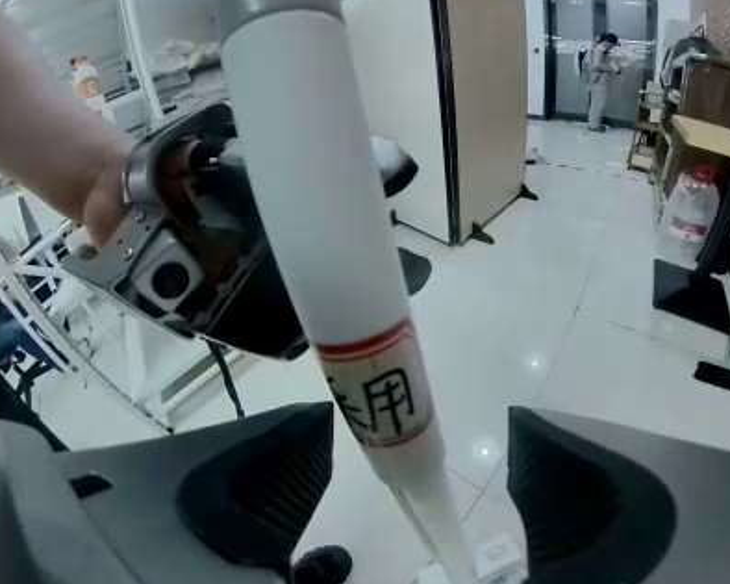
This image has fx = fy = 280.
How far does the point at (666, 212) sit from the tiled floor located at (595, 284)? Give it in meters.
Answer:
0.630 m
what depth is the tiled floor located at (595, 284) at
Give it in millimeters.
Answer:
967 mm
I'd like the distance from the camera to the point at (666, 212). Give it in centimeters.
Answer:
88.6 cm
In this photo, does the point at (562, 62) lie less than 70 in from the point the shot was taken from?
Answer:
Nope
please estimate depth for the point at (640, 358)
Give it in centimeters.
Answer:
67.5 cm
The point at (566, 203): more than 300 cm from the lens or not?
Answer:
Nope
